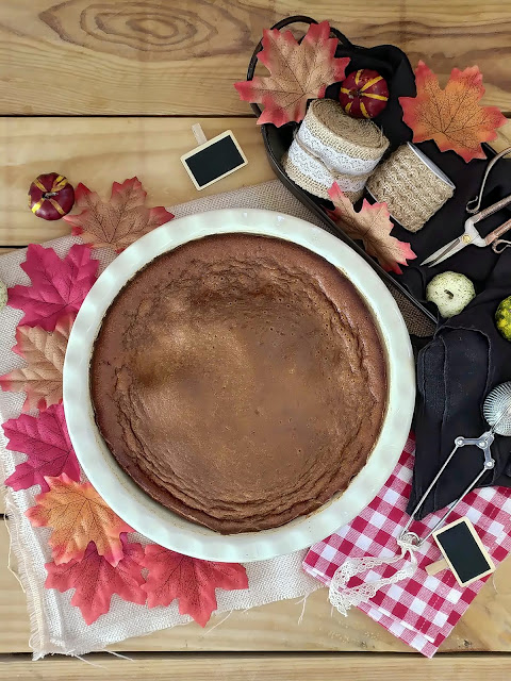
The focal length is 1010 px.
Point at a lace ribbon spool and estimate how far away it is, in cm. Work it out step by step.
Pixel: (333, 151)
Opposite edges: (283, 167), (383, 135)
Span in the image = √((383 − 283)² + (167 − 135)²) = 105 px
True span ≈ 8.1 cm
Depth = focal length × true span ÷ span in the image = 1010 × 8.1 ÷ 105 = 77.9 cm
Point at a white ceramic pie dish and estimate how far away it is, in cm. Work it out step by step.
Pixel: (157, 512)
Opposite edges: (115, 509), (367, 266)
Span in the image = √((367 − 115)² + (509 − 266)²) = 350 px
True span ≈ 26.8 cm
Depth = focal length × true span ÷ span in the image = 1010 × 26.8 ÷ 350 = 77.3 cm
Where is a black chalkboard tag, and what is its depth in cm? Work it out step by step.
Pixel: (461, 552)
Opposite edges: (445, 526), (477, 579)
Span in the image = √((477 − 445)² + (579 − 526)²) = 62 px
True span ≈ 5.1 cm
Depth = focal length × true span ÷ span in the image = 1010 × 5.1 ÷ 62 = 83.1 cm
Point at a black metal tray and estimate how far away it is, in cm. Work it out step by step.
Pixel: (283, 143)
Opposite edges: (275, 26), (434, 321)
Span in the image = √((434 − 275)² + (321 − 26)²) = 335 px
True span ≈ 27.6 cm
Depth = focal length × true span ÷ span in the image = 1010 × 27.6 ÷ 335 = 83.2 cm
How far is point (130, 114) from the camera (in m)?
0.86
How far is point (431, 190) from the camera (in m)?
0.79
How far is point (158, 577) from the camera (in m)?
0.84
